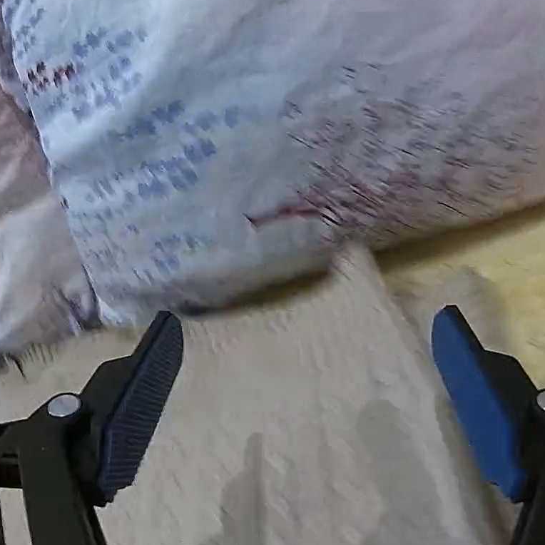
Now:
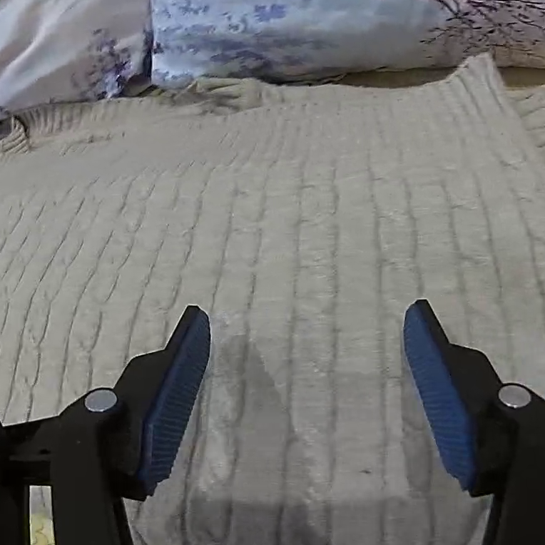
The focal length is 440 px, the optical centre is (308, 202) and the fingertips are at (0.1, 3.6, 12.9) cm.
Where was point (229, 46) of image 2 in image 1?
[147, 296]
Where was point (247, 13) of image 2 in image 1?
[149, 268]
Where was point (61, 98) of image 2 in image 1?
[37, 340]
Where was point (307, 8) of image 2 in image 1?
[195, 254]
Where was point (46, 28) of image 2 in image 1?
[2, 286]
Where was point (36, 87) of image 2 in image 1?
[13, 333]
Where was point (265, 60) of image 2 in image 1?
[184, 299]
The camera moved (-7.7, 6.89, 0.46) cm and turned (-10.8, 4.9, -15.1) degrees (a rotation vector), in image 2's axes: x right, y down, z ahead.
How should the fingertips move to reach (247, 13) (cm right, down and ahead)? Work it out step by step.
In image 1: (149, 268)
Lens distortion: noticeable, but triangulation still works here
Without the rotation = (149, 268) rotated by (10.8, -4.9, 15.1) degrees = (104, 136)
Disparity in x = 104 - 247 = -143 px
Pixels from centre = 104 - 308 = -204 px
Depth = (focal length × move right - pixels from centre × move ahead) / disparity = (440 × (-7.7) - (-204) × 0.46) / (-143) = (-3388 - (-93.84)) / (-143) = -3294.16 / (-143) = 23.0 cm
Right of the camera ≈ -3.4 cm
Down from the camera ≈ -10.7 cm
From the fingertips = (right, down, depth) - fingertips = (-3.4, -10.7, 23.0) - (0.1, 3.6, 12.9) = (-3.5, -14.3, 10.1) cm
Between the fingers? no
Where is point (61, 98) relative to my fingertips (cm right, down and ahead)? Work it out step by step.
In image 1: (37, 340)
Lens distortion: too large to triangulate
Depth ≈ 27.9 cm
Right of the camera ≈ -18.0 cm
Down from the camera ≈ -7.6 cm
From the fingertips = (right, down, depth) - fingertips = (-18.0, -7.6, 27.9) - (0.1, 3.6, 12.9) = (-18.1, -11.2, 15.0) cm
Between the fingers? no
